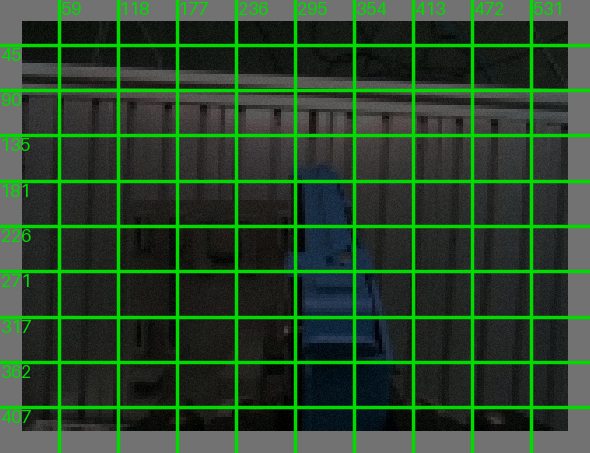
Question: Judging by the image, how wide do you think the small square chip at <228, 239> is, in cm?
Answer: 3.4

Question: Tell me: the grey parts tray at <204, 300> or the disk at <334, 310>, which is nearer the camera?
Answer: disk

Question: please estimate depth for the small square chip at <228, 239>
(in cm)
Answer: 47.4

